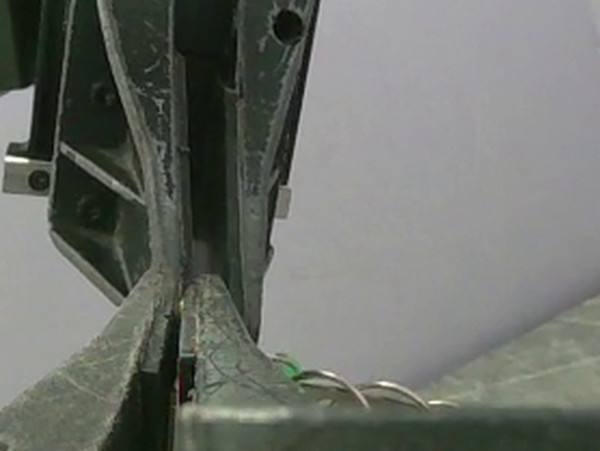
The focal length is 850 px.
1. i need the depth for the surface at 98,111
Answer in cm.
20.6 centimetres
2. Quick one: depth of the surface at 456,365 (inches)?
35.8 inches
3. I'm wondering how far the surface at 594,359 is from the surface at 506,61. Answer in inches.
11.7 inches
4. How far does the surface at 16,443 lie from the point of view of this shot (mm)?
75 millimetres
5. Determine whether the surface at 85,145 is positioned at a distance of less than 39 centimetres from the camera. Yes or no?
Yes
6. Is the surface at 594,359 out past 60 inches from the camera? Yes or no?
No
